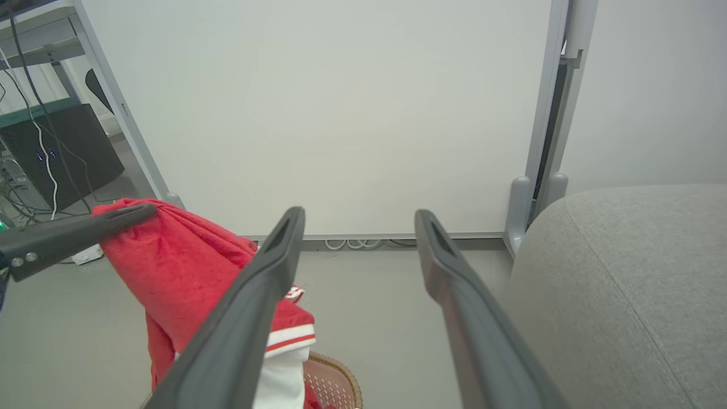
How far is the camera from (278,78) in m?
0.594

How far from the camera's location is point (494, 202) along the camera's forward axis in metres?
0.687

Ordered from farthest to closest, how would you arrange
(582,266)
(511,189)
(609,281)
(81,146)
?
1. (81,146)
2. (511,189)
3. (582,266)
4. (609,281)

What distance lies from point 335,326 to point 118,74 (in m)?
0.789

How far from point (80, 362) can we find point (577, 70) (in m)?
1.266

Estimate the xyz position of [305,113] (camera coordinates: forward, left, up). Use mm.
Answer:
(627, 132, 206)

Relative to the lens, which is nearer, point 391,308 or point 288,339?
point 288,339

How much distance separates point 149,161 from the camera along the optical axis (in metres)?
0.752

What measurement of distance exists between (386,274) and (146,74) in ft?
2.517

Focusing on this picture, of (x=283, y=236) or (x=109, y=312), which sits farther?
(x=109, y=312)

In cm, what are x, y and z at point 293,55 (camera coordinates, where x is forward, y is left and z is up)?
(56.6, 14.5, 30.8)

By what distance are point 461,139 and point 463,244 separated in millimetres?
349

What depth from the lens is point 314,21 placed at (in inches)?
20.85

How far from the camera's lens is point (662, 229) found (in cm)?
28.1

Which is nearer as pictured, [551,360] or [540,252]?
[551,360]

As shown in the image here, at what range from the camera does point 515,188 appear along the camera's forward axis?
25.81 inches

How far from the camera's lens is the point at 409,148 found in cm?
64.1

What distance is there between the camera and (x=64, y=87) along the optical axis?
1466mm

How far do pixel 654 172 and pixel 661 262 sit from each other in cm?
52.3

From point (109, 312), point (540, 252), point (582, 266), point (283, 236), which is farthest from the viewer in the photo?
point (109, 312)

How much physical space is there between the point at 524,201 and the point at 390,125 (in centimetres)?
37.6

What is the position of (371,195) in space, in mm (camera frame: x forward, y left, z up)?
(720, -18, 25)

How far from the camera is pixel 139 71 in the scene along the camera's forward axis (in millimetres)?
622
